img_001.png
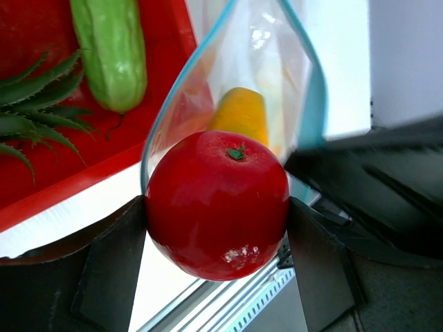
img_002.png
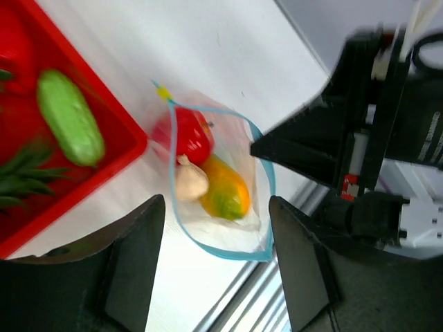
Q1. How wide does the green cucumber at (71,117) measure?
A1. The green cucumber at (71,117) has a width of 50 millimetres.

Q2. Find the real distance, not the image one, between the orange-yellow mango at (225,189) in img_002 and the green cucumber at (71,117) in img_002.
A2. The real-world distance between the orange-yellow mango at (225,189) in img_002 and the green cucumber at (71,117) in img_002 is approximately 199 millimetres.

